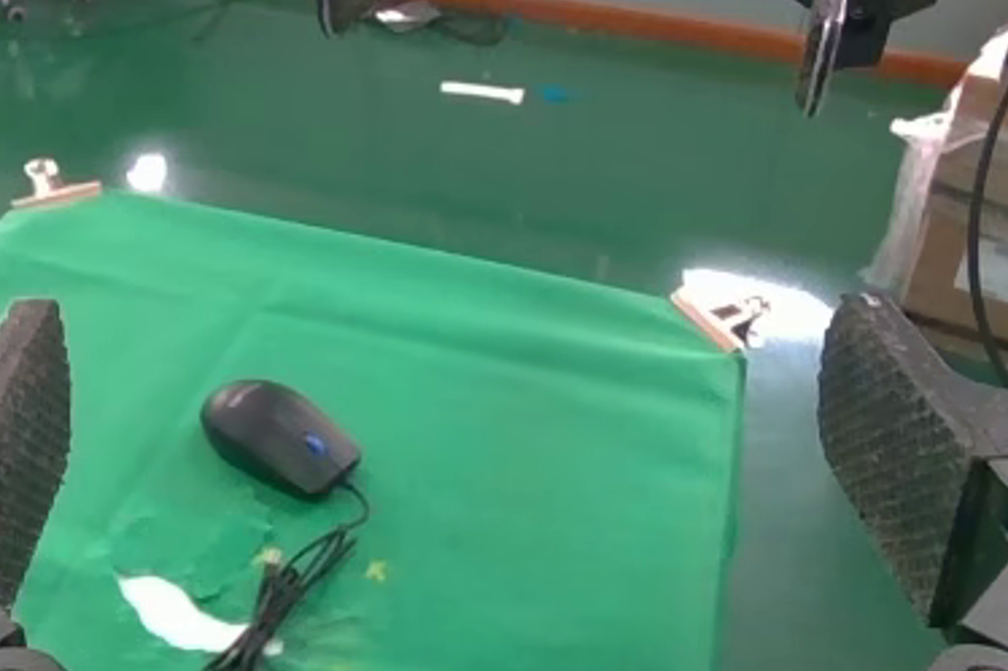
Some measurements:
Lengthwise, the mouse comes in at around 9.8 cm.
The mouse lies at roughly 70.0 cm from the camera.
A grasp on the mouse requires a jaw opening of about 5.7 cm.
